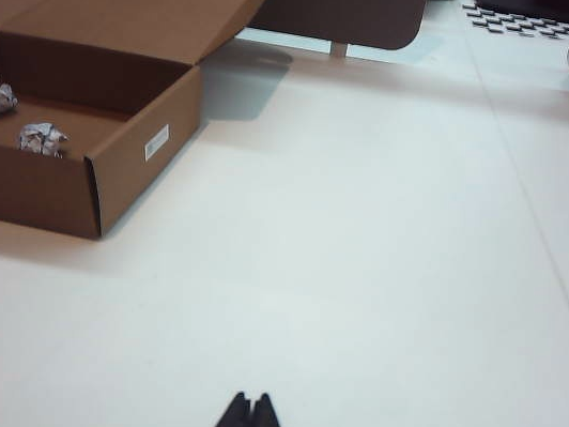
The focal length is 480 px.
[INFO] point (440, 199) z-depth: 41.4cm
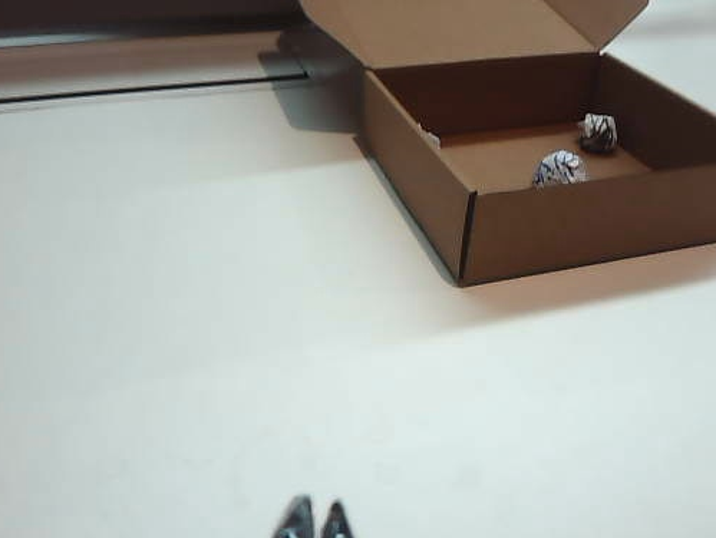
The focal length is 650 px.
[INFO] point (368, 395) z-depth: 30.8cm
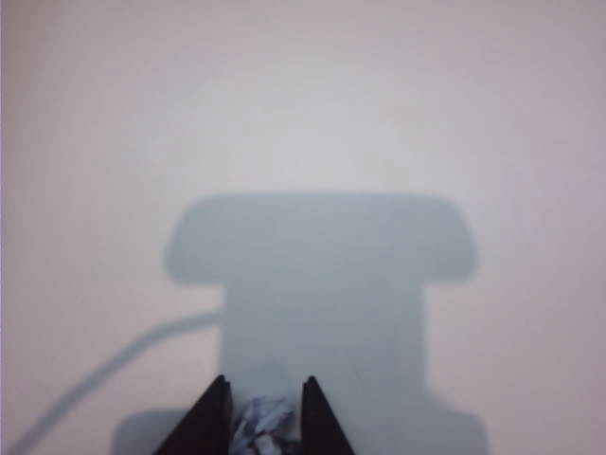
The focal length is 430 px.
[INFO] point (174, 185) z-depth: 12.4cm
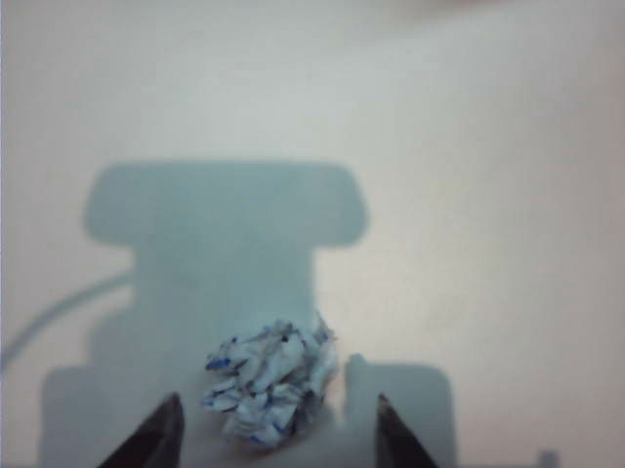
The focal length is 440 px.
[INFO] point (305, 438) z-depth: 13.1cm
